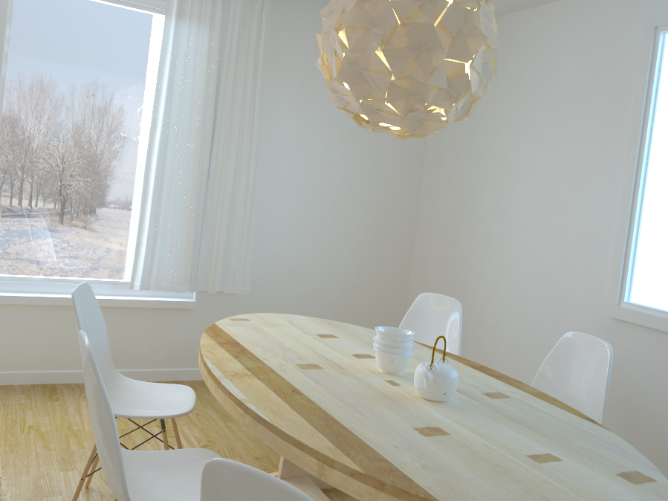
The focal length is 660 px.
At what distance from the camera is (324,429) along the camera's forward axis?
6.01 feet

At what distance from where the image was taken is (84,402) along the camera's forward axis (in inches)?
151

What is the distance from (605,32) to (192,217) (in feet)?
8.85

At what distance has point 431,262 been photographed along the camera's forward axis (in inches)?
195

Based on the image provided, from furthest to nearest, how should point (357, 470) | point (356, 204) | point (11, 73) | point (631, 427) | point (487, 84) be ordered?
1. point (356, 204)
2. point (11, 73)
3. point (631, 427)
4. point (487, 84)
5. point (357, 470)

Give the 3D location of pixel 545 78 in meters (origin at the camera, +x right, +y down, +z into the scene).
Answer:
(1.31, -1.07, 4.03)

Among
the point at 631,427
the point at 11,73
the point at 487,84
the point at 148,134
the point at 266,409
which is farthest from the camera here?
the point at 148,134

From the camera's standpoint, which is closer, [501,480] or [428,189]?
[501,480]

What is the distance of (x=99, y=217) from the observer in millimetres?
4156

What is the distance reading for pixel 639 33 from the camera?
136 inches

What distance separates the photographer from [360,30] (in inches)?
80.3

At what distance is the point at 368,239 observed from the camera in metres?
4.97

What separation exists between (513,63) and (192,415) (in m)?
2.99

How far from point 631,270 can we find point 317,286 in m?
2.18

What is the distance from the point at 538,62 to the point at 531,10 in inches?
14.6

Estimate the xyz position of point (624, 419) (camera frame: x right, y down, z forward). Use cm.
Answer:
(148, 86, 343)

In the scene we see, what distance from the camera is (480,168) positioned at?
4522 mm

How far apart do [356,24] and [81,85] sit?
2.57 meters

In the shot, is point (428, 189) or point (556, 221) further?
point (428, 189)

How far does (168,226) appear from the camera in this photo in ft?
13.7

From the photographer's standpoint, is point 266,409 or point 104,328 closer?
point 266,409

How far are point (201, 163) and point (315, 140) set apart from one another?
0.88 meters

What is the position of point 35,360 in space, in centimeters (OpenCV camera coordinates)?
(-181, 66, 402)
